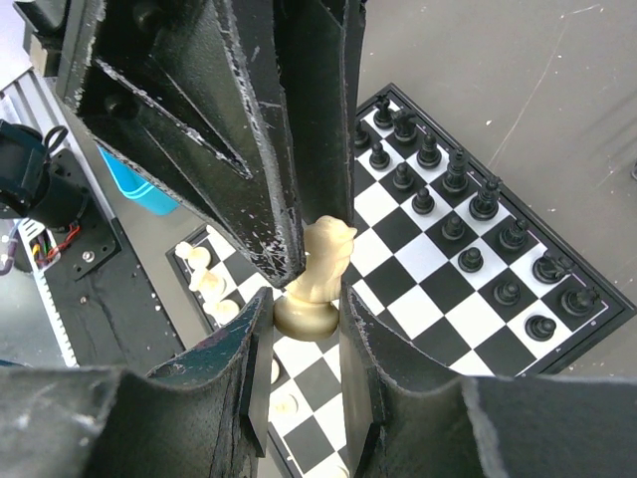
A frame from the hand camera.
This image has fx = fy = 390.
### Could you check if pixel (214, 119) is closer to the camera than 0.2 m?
yep

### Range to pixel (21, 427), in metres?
0.034 m

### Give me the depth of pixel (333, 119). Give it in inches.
5.1 in

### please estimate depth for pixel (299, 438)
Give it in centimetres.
33.6 cm

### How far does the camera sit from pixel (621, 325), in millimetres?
304 mm

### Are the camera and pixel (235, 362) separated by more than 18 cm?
nope

